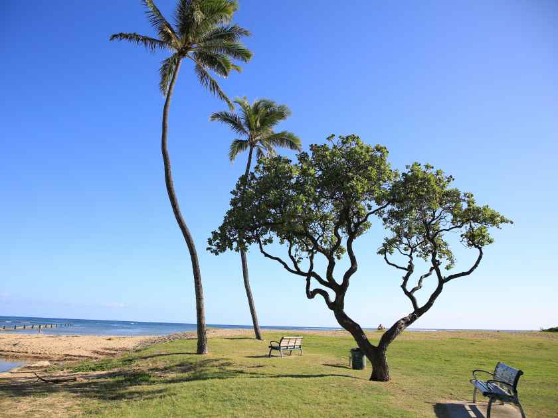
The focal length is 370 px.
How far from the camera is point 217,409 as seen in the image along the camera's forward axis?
8.79 meters

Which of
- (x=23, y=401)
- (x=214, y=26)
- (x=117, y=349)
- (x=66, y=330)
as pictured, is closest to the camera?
(x=23, y=401)

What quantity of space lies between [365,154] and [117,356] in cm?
1686

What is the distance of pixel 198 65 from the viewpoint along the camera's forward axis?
20.9m

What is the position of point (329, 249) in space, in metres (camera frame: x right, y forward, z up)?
(2.24, 16.56, -1.83)

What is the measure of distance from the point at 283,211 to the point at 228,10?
11660 millimetres

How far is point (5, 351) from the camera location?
2673cm

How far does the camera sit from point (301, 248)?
16.4 metres

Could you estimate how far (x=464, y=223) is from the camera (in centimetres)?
1395

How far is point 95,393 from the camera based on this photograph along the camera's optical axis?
11.0 meters

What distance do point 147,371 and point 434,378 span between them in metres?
10.9

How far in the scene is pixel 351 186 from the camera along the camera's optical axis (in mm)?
13391

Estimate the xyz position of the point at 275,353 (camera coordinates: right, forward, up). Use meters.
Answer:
(-0.19, 19.47, -7.63)

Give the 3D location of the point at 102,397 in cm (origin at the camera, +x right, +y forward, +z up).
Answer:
(-497, 1045, -531)

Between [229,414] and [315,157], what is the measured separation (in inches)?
374

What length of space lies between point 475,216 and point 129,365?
1525cm

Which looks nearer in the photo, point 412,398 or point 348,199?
point 412,398

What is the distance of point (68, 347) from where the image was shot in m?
29.1

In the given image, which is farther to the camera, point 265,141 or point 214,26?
point 265,141

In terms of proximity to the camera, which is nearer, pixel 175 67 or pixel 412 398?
pixel 412 398

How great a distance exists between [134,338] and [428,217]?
128ft

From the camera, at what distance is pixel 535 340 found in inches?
1130

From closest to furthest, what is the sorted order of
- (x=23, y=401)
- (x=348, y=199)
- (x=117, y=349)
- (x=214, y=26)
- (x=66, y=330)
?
1. (x=23, y=401)
2. (x=348, y=199)
3. (x=214, y=26)
4. (x=117, y=349)
5. (x=66, y=330)
